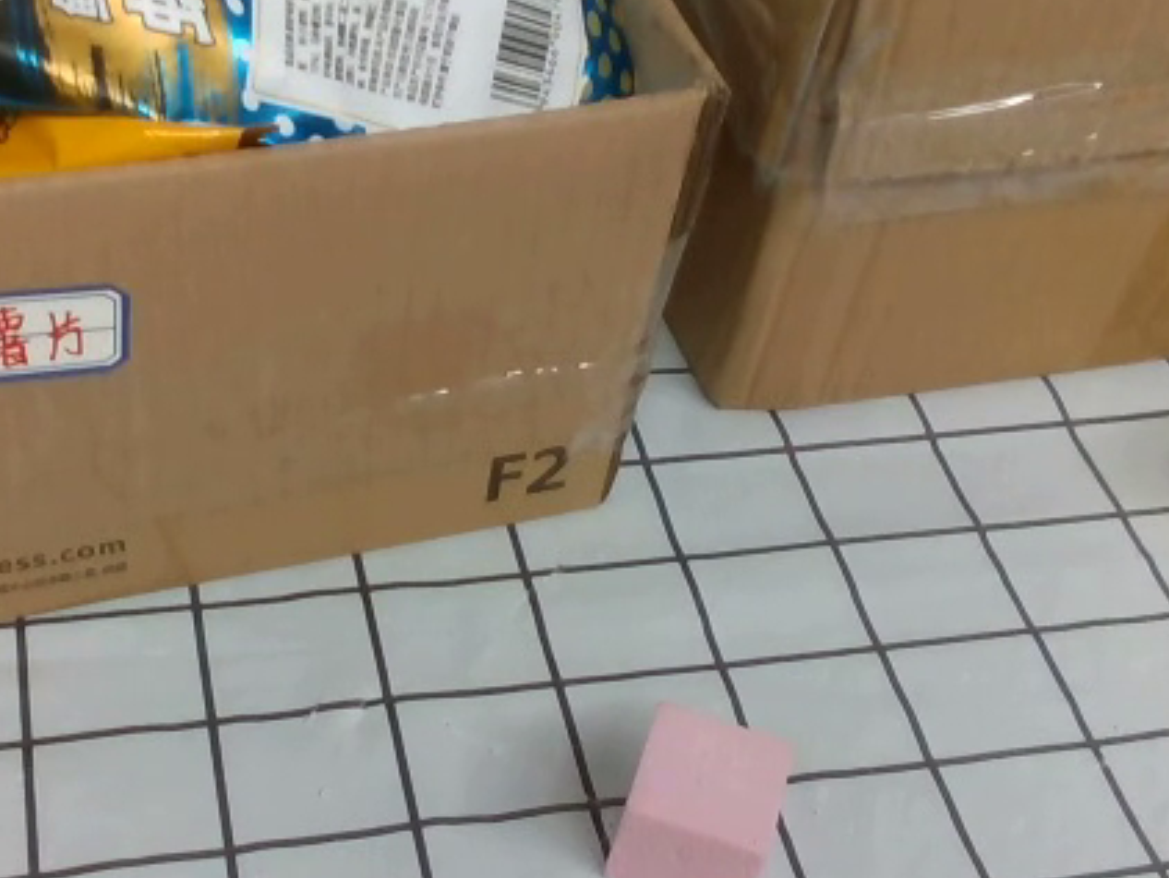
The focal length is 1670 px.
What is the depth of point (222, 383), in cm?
40.6
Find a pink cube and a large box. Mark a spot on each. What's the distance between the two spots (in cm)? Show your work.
Pink cube: pixel (710, 785), depth ≈ 40.0 cm
Large box: pixel (372, 342), depth ≈ 41.1 cm
Offset across the image ≈ 13.5 cm
Depth offset = 41.1 - 40.0 = 1.1 cm
Straight-line distance = √(offset across the image² + depth offset²) = √(13.5² + 1.1²) = 13.5 cm
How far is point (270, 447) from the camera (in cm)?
43.1
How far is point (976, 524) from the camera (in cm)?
51.1
